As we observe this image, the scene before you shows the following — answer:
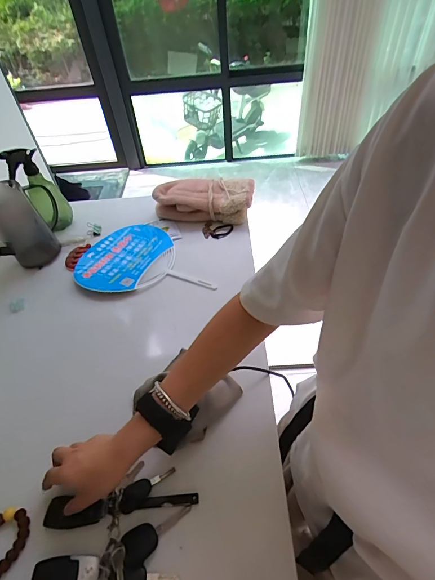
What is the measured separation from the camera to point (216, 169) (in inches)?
108.54

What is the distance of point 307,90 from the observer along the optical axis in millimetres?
2499

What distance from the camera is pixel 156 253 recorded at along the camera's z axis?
76.3 cm

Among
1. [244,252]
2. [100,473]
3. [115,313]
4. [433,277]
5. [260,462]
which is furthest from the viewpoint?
[244,252]

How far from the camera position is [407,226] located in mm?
240

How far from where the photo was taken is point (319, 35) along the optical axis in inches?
91.80

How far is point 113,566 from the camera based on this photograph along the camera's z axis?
38.3cm

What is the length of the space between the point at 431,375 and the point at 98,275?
631 millimetres

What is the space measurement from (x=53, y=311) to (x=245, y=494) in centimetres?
49.0

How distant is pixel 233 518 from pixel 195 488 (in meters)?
0.058

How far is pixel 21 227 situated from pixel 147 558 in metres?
0.652

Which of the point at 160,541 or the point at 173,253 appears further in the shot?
the point at 173,253

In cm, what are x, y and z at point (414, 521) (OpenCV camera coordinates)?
(14.5, 17.0, 25.0)

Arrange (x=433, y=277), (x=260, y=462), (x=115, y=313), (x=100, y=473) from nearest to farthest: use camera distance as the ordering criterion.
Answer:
1. (x=433, y=277)
2. (x=100, y=473)
3. (x=260, y=462)
4. (x=115, y=313)

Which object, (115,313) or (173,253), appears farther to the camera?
(173,253)

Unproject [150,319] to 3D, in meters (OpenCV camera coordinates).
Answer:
(-0.133, 0.058, 0.670)

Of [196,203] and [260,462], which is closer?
[260,462]

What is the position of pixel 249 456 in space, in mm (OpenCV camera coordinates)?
(44, 225, 459)

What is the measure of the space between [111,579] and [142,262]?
53.2 centimetres

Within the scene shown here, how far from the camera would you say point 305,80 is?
244.8cm

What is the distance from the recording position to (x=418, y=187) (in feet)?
0.746

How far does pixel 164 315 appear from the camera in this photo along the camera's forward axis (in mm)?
671

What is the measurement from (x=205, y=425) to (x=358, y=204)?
357mm
